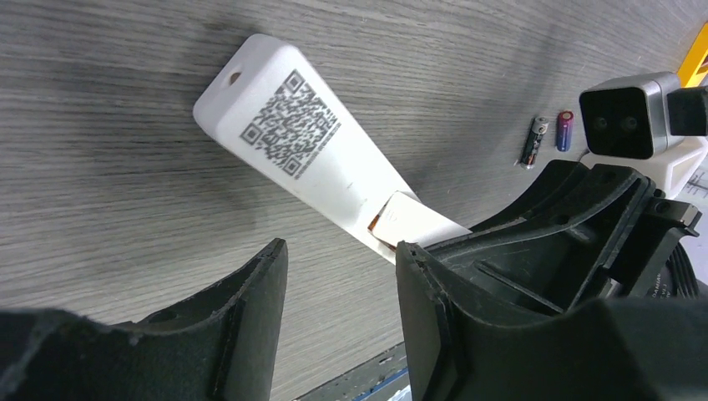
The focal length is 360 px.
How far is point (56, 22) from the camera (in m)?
0.08
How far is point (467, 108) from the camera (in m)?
0.20
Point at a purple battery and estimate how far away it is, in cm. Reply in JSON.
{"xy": [563, 131], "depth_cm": 29.5}
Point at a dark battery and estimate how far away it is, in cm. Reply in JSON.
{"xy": [539, 127], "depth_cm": 26.1}
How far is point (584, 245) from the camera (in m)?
0.18
